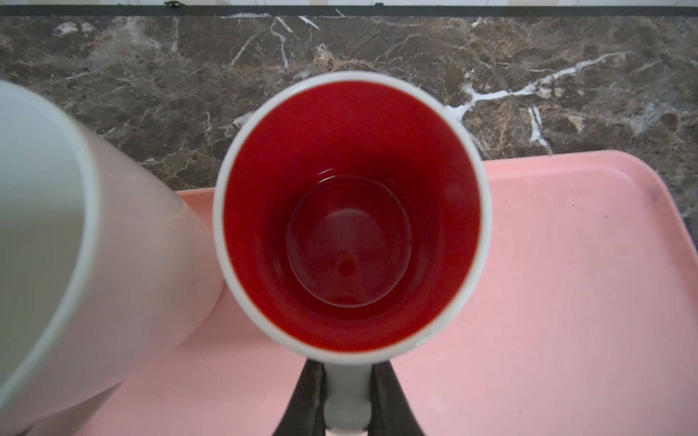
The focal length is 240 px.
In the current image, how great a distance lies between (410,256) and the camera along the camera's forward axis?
0.413ft

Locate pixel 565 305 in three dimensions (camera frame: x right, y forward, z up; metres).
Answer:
(0.142, 0.157, -0.052)

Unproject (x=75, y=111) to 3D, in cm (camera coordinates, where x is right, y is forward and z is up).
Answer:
(-19.1, 17.2, 7.1)

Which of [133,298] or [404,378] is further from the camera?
[404,378]

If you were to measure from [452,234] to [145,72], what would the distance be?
238 mm

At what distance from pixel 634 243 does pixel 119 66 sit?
39.3 centimetres

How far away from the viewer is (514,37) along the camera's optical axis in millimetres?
219

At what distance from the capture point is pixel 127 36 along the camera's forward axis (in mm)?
191

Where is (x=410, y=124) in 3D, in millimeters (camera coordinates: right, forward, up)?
(24, 90, 32)

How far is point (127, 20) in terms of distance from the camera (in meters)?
0.195

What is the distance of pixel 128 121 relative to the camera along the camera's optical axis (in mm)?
173

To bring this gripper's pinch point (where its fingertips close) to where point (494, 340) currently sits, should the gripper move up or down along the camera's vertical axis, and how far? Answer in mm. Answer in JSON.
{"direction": "down", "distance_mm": 19}

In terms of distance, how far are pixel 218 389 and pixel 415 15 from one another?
0.311 metres

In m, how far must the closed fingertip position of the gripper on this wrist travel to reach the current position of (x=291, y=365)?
0.060

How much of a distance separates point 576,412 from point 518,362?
0.040m

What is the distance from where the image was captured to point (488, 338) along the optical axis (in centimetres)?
14.9

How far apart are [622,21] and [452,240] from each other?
0.325 metres

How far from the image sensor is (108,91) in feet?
0.583

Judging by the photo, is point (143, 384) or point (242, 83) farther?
point (242, 83)

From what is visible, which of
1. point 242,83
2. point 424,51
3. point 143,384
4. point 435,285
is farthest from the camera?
point 424,51

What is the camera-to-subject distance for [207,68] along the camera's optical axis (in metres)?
0.188

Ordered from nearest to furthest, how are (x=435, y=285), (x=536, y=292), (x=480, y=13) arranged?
(x=435, y=285) < (x=536, y=292) < (x=480, y=13)

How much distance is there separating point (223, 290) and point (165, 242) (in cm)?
8.0

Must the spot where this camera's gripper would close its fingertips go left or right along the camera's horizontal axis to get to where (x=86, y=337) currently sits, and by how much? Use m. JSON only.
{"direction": "left", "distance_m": 0.057}

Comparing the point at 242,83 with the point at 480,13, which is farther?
the point at 480,13

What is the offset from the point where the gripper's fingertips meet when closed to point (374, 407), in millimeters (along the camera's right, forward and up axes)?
(9, -23, 0)

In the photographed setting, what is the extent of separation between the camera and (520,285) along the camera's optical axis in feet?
0.519
